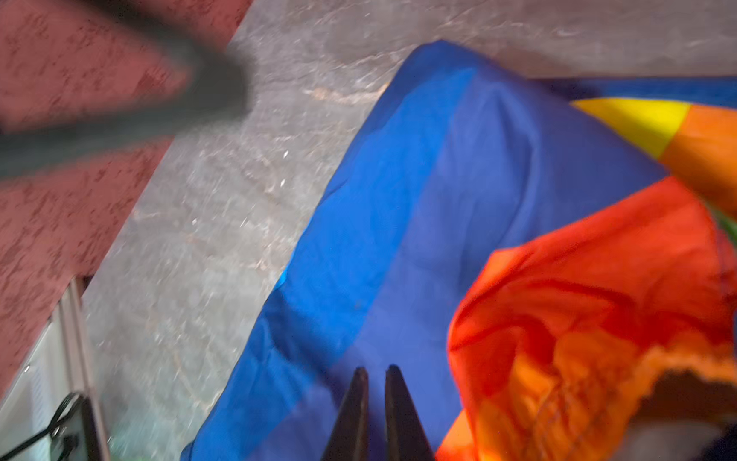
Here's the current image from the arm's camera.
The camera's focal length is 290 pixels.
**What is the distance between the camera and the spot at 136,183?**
around 0.473 m

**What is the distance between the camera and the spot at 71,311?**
around 0.441 m

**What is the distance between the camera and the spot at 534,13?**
around 0.191 m

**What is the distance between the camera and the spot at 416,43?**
around 0.236 m

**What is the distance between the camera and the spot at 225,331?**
around 0.267 m

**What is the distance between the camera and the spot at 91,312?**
around 0.409 m

